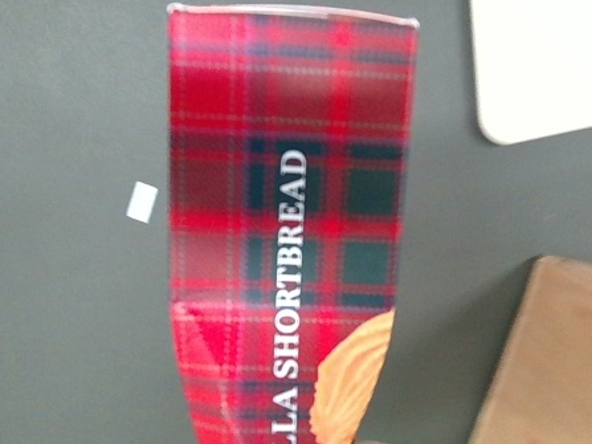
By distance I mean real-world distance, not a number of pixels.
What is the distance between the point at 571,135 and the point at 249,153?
56.9 centimetres

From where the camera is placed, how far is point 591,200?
57.9 cm

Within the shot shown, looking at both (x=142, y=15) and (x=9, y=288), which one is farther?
(x=9, y=288)

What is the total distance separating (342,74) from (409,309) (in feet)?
1.766

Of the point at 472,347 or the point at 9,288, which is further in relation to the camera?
the point at 472,347

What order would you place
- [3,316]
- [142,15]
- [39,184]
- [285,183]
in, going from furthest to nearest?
[3,316] → [39,184] → [142,15] → [285,183]

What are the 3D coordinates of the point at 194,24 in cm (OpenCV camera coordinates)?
(-1.6, -3.0, 8.2)

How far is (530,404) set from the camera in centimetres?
54.9

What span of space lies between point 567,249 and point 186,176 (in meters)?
0.615

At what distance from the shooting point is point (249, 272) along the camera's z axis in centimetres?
8.7

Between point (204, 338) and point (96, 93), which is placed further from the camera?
point (96, 93)

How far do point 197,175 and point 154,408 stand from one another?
56.9 centimetres

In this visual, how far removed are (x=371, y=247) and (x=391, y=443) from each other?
2.082 ft

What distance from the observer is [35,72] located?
1.559 feet

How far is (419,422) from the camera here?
0.641m

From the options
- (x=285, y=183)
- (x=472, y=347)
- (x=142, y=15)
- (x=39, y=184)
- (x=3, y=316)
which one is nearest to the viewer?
(x=285, y=183)

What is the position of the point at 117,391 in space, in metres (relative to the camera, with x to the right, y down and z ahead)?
(-0.199, 0.190, 0.576)

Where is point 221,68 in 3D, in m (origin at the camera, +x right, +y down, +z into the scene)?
(-0.012, -0.024, 0.083)

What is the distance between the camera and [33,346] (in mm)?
548

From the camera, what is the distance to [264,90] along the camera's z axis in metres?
0.084

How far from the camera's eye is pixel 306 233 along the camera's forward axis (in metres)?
0.088

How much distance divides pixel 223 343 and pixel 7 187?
48.9cm

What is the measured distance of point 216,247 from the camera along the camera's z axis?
0.284 ft
